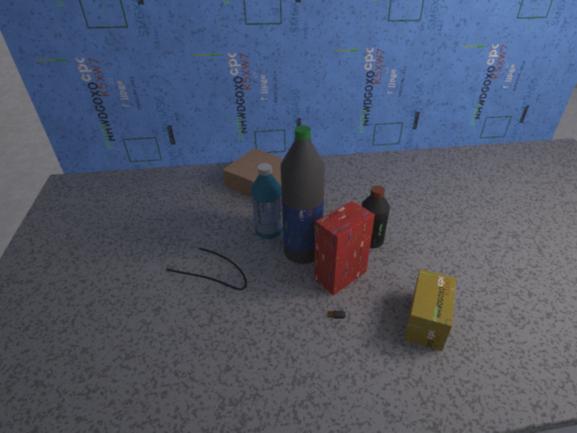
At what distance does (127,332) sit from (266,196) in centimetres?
38.3

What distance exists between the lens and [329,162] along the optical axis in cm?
123.9

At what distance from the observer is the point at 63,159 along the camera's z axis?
1295mm

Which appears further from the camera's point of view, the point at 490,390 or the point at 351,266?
the point at 351,266

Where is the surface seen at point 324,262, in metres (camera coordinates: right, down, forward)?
(0.074, 0.092, 0.809)

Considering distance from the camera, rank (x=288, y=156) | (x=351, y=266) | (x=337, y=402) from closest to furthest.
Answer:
(x=337, y=402) < (x=288, y=156) < (x=351, y=266)

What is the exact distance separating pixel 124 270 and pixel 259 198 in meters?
0.335

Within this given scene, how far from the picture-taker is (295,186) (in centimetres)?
78.2

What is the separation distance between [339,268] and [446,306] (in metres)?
0.209

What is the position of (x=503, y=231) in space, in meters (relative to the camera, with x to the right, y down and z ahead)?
(0.536, 0.038, 0.980)

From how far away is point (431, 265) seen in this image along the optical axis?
900 mm

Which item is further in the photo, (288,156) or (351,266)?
(351,266)

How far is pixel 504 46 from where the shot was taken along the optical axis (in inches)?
47.67

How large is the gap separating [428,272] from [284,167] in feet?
1.138

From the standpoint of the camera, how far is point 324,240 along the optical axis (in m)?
0.778

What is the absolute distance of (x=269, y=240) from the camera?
97.7 centimetres

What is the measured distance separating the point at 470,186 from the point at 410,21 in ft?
1.638

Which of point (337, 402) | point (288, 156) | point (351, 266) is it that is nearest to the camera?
point (337, 402)

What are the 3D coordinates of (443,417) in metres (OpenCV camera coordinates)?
(0.250, 0.325, 0.641)

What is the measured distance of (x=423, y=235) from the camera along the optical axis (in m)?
0.975

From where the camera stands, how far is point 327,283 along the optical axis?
32.99 inches

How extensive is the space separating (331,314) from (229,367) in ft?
0.706
